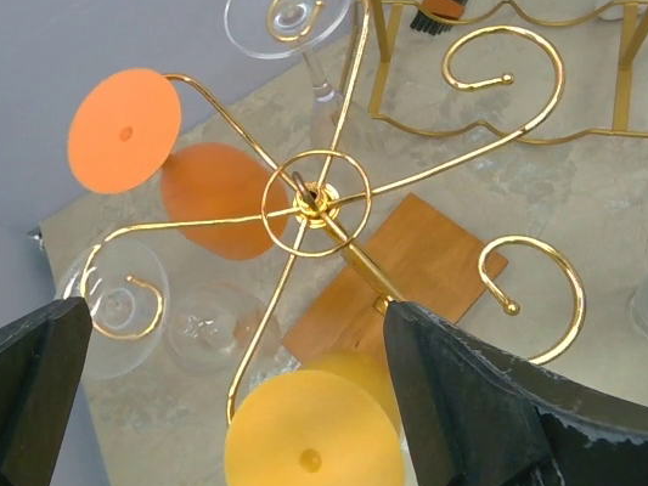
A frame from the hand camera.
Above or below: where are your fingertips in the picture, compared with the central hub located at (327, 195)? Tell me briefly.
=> In the picture, the fingertips are below the central hub located at (327, 195).
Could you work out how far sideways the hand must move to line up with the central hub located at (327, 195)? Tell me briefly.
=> Around 1.6 inches to the right.
